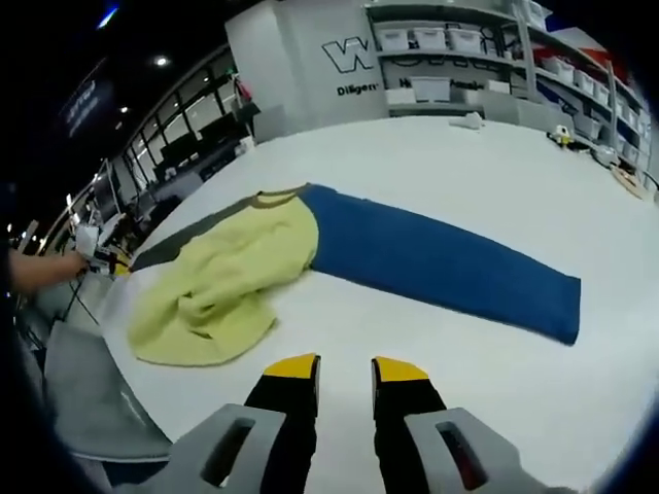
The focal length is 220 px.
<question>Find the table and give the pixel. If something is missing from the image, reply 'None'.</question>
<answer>(x=432, y=154)</answer>
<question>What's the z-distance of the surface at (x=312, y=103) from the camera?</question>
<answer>216.0cm</answer>
